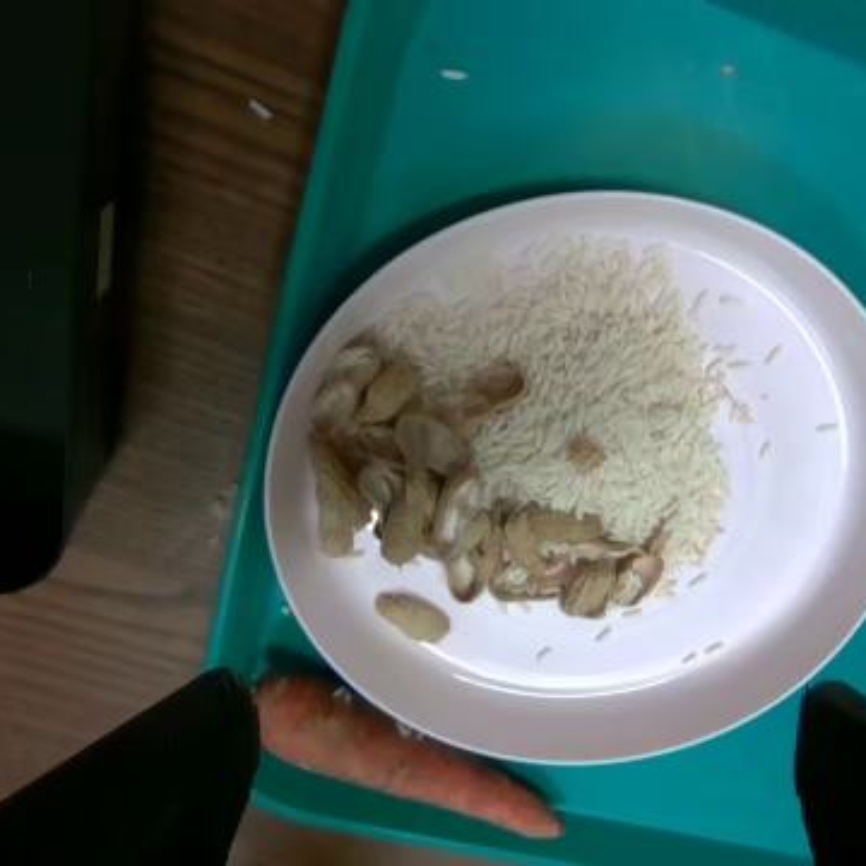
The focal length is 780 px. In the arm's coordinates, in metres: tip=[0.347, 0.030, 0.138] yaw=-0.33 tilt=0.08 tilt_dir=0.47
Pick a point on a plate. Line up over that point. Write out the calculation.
Plate: pixel (814, 482)
Spot straight below the gripper: (501, 373)
Error right in the image ≈ 0.096 m
Error up in the image ≈ -0.038 m
Image right, in the arm's axes = (cos(yaw), sin(yaw)) = (cos(-0.33), sin(-0.33)) = (0.946, -0.324)
Image up, in the arm's axes = (-sin(yaw), cos(yaw)) = (0.324, 0.946)
Move = error right × image right + error up × image up = 0.096 × (0.946, -0.324) + (-0.038) × (0.324, 0.946) = (0.079, -0.067) m
Goal = tip + move = (0.347, 0.030) + (0.079, -0.067) = (0.426, -0.037) m
Distance to move = √(0.079² + (-0.067)²) = 0.104 m
Lined up to begin with (within 0.02 m)? 0.104 ≥ 0.02, so no
